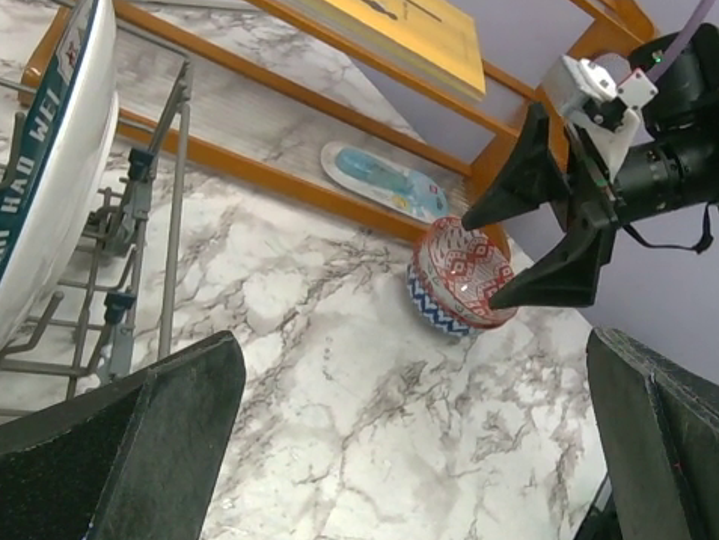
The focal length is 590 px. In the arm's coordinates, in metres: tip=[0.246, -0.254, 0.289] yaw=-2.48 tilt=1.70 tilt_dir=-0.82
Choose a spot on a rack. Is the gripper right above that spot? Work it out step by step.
Rack: pixel (107, 237)
Going straight down, the gripper lands: below the picture
Error right in the picture ≈ -0.106 m
Error up in the picture ≈ 0.209 m
Picture right, in the arm's axes = (cos(yaw), sin(yaw)) = (cos(-2.48), sin(-2.48)) = (-0.789, -0.614)
Picture up, in the arm's axes = (-sin(yaw), cos(yaw)) = (0.614, -0.789)
Move = error right × picture right + error up × picture up = -0.106 × (-0.789, -0.614) + 0.209 × (0.614, -0.789) = (0.212, -0.100) m
New position = tip + move = (0.246, -0.254) + (0.212, -0.100) = (0.458, -0.354) m
Length of the move = √(0.212² + (-0.100)²) = 0.234 m
Lined up (within 0.02 m)? 0.234 ≥ 0.02, so no
